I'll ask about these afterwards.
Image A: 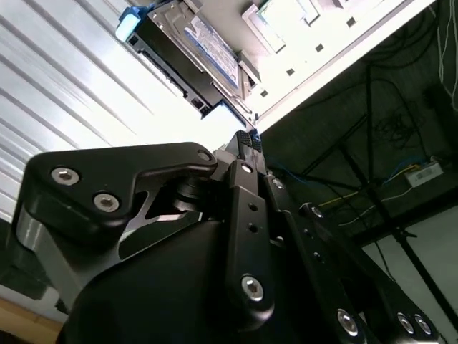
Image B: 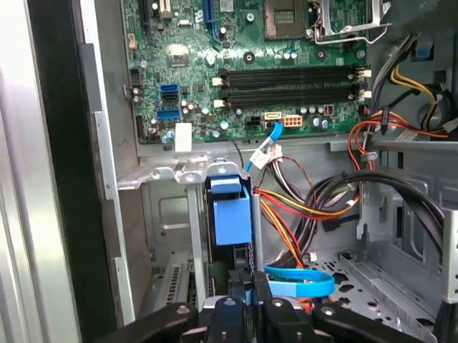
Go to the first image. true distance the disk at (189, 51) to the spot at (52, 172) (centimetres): 13.8
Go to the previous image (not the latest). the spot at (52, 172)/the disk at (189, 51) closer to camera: spot at (52, 172)
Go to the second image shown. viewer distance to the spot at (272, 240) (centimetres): 32.9
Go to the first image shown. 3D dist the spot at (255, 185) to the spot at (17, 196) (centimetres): 48.0
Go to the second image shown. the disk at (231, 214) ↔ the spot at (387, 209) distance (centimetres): 19.3
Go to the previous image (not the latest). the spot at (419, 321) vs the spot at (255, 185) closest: spot at (419, 321)
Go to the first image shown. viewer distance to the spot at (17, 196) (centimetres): 44.6
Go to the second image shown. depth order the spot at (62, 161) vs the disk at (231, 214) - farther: disk at (231, 214)
